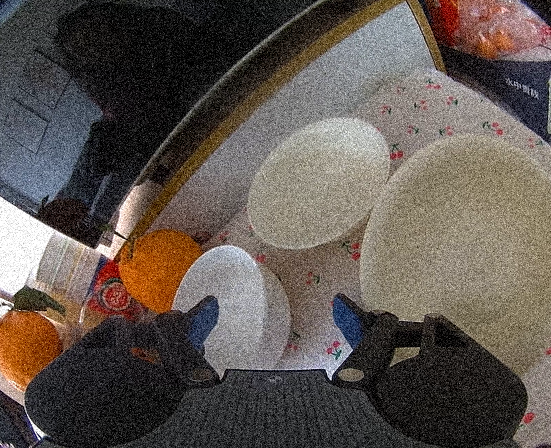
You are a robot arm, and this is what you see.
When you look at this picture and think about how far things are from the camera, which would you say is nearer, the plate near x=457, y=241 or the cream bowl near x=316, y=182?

the plate

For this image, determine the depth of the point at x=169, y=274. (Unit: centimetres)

22.8 cm

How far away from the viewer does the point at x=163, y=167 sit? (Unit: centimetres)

28.0 cm

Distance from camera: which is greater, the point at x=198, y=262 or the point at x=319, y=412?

the point at x=198, y=262

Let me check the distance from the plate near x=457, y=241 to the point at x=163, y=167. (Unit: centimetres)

30.2 cm

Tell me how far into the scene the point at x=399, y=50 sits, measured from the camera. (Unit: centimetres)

21.0 cm

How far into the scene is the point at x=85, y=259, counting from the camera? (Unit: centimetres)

25.1 cm

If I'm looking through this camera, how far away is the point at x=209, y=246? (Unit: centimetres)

29.6 cm

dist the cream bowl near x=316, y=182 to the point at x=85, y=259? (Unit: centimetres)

28.1 cm

